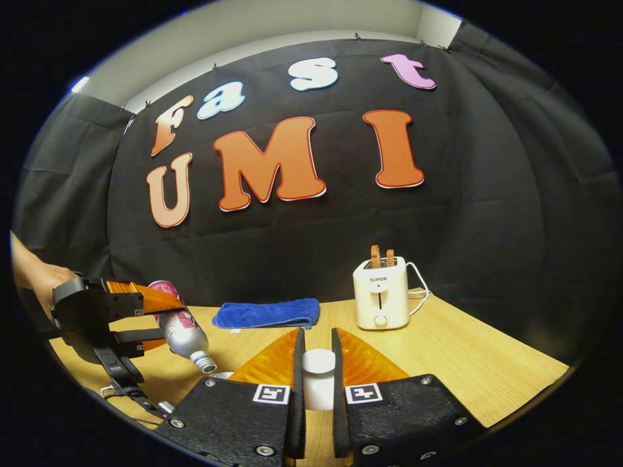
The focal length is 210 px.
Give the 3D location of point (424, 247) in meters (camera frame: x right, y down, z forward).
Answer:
(0.346, 0.046, 0.566)

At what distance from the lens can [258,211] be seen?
636mm

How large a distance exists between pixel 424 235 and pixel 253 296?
60.4 cm

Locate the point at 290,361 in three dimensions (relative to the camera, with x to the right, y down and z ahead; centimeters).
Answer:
(-1.2, 8.1, 9.5)

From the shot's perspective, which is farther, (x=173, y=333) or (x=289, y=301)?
(x=289, y=301)

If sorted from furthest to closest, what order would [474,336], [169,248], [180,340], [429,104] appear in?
1. [169,248]
2. [429,104]
3. [474,336]
4. [180,340]

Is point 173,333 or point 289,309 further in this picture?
point 289,309

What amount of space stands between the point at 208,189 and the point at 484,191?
916mm

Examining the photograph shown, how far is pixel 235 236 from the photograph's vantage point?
64.9cm

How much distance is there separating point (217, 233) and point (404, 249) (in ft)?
1.996

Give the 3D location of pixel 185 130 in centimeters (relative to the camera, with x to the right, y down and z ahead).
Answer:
(-56.7, -53.1, 69.3)

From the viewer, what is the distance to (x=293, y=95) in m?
0.617

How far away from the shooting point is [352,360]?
0.093 metres

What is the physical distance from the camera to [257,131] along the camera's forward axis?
636 millimetres

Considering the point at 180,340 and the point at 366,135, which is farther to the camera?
the point at 366,135

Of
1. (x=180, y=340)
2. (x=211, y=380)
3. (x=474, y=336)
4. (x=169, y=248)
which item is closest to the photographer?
(x=211, y=380)

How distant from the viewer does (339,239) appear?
0.610 m

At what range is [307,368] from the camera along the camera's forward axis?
0.302ft

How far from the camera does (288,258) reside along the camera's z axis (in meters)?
0.637

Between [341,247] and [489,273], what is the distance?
526 millimetres

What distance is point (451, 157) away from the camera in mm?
503

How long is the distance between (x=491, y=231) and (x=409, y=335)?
46.1 cm

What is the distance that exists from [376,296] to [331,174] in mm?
407
